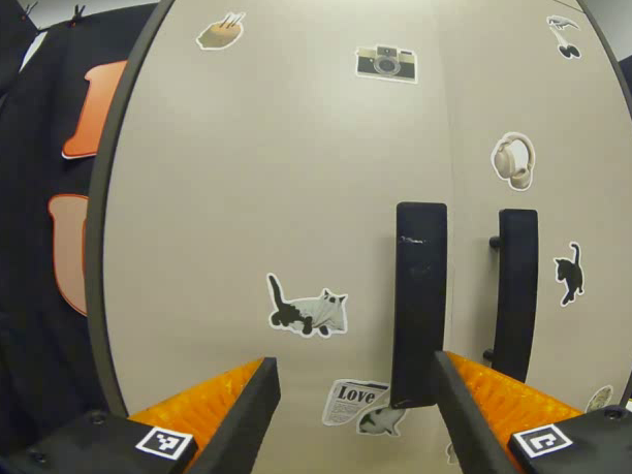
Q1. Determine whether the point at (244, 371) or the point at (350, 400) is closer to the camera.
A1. the point at (244, 371)

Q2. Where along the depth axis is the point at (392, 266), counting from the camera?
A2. ~0.218 meters

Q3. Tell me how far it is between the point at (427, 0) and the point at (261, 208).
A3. ~0.283 meters

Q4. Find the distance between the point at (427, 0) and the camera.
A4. ~0.235 meters

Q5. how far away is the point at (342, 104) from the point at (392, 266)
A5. ~0.138 meters

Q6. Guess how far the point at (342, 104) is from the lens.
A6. ~0.224 meters

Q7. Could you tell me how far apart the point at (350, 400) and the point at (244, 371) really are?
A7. ~0.110 meters

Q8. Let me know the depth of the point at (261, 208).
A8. ~0.218 meters

